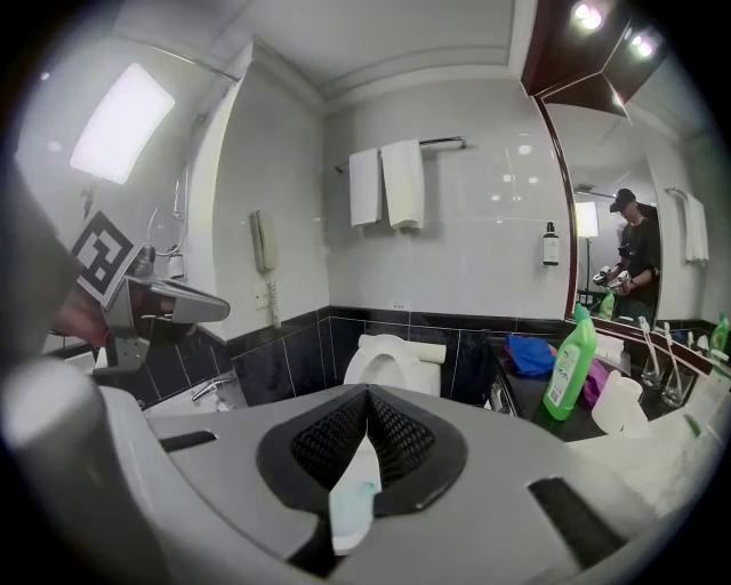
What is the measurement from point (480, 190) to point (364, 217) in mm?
499

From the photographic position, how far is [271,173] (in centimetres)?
55.6

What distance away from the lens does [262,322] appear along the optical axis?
0.585 m

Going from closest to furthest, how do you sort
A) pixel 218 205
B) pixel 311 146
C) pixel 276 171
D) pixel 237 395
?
pixel 218 205
pixel 237 395
pixel 276 171
pixel 311 146

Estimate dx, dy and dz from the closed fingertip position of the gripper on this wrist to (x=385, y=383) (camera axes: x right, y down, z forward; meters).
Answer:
(0.080, 0.296, 0.527)

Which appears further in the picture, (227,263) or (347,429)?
(227,263)

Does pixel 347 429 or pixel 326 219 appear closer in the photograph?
pixel 347 429

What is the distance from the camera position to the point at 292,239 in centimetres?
70.7

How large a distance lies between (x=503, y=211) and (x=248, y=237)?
969mm

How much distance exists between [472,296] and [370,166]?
0.708 m

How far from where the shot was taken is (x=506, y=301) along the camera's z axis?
23.25 inches

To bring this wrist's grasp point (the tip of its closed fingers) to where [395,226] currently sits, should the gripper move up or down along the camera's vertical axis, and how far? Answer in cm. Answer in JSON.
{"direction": "up", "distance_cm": 32.6}

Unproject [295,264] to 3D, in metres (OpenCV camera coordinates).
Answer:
(-0.320, -0.137, 0.728)

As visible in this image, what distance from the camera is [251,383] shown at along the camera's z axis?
1.740 feet

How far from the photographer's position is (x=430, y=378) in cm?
62.6

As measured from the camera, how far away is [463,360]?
0.696 metres

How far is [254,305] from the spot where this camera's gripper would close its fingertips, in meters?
0.598

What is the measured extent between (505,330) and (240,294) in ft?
3.369

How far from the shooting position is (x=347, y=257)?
86.4 cm

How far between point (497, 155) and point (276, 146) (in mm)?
937

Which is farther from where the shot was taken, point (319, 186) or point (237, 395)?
point (319, 186)

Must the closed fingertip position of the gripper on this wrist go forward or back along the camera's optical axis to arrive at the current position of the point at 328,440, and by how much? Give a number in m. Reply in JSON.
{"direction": "back", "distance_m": 0.040}

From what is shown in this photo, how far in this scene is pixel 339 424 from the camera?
0.075 meters

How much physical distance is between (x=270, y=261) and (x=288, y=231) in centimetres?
20.3

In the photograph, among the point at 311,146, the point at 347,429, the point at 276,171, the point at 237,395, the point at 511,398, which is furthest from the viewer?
the point at 311,146

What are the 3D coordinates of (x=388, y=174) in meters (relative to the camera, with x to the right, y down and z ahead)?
(0.091, -0.503, 0.626)

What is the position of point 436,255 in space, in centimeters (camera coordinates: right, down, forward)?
(29.5, -16.8, 68.7)
